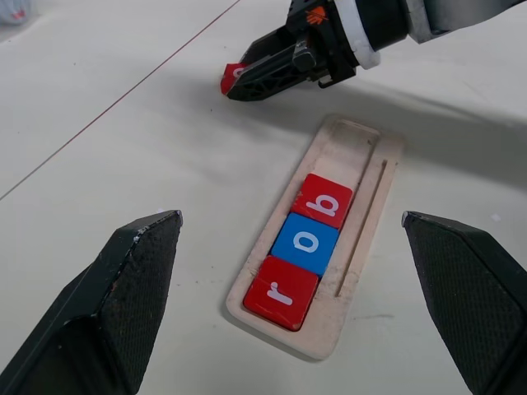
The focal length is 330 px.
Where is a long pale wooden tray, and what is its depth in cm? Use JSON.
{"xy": [348, 152], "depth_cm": 22.9}
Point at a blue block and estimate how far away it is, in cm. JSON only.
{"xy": [305, 243], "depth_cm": 18.2}
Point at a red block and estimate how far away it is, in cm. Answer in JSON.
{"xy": [281, 292], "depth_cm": 16.7}
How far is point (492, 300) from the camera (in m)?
0.063
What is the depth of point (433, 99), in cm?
26.1
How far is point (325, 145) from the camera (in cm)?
23.2
